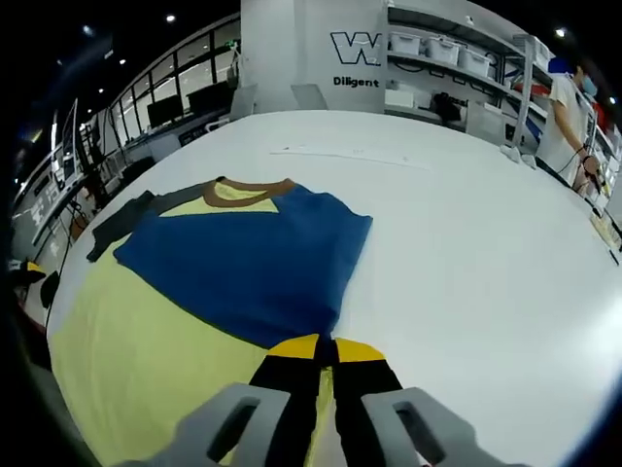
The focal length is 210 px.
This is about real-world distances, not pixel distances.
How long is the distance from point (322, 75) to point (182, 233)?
2577 mm

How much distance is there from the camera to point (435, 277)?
0.151 meters

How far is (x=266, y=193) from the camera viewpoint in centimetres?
24.1

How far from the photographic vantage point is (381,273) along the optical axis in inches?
6.22

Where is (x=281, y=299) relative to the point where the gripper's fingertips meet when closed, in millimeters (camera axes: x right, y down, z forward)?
(-39, -18, 4)

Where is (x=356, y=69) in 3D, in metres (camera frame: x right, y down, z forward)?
(0.388, -2.018, 1.712)

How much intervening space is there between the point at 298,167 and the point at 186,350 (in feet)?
0.929

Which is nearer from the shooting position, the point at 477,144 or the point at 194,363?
the point at 194,363

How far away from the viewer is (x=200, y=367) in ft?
0.333

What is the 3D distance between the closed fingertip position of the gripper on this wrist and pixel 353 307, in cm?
1.8

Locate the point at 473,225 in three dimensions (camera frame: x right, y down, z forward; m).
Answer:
(0.184, -0.023, 0.199)

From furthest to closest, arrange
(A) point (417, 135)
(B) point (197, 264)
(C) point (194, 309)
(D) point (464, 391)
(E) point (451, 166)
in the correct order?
(A) point (417, 135) > (E) point (451, 166) > (B) point (197, 264) > (C) point (194, 309) > (D) point (464, 391)

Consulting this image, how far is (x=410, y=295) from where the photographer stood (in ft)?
0.466

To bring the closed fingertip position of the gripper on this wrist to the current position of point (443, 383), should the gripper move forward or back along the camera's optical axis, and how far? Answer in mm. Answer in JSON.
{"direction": "back", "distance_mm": 37}

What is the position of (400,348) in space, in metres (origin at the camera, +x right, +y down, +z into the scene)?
(0.051, 0.068, 0.114)

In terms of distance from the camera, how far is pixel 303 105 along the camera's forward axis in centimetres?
146.7

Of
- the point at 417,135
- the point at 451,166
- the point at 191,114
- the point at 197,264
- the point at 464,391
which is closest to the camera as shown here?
the point at 464,391

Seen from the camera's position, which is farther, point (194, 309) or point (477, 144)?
point (477, 144)

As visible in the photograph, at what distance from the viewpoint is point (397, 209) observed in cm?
21.9

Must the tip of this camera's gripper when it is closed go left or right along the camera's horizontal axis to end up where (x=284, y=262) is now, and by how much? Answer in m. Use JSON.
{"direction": "left", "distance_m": 0.040}

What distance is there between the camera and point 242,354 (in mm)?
112

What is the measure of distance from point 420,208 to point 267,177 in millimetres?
214

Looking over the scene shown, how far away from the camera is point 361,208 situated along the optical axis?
22.1cm

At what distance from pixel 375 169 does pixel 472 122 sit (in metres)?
1.844

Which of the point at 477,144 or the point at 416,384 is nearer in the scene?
the point at 416,384

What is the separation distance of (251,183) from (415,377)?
291 millimetres

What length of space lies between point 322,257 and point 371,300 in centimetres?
4.9
